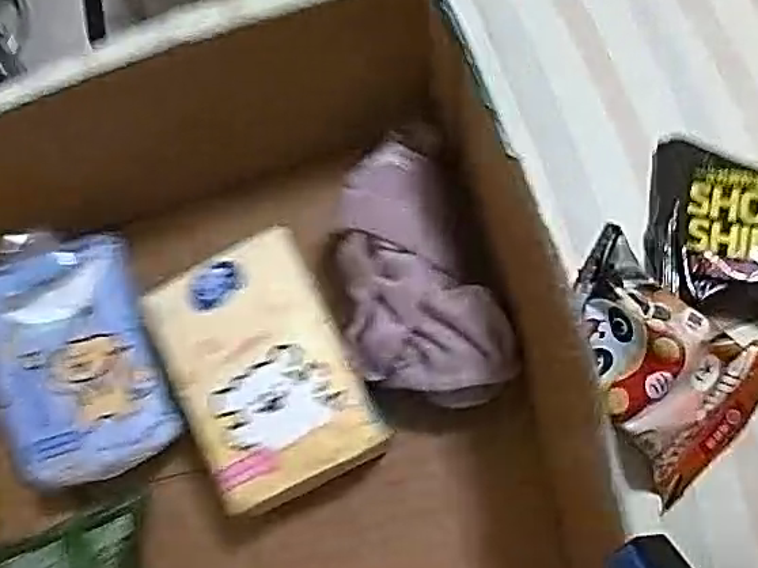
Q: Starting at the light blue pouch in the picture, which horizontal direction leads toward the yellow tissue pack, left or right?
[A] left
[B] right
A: [B] right
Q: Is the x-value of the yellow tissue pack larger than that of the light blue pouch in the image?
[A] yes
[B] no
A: [A] yes
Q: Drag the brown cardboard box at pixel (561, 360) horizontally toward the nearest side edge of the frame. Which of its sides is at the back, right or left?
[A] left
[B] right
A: [A] left
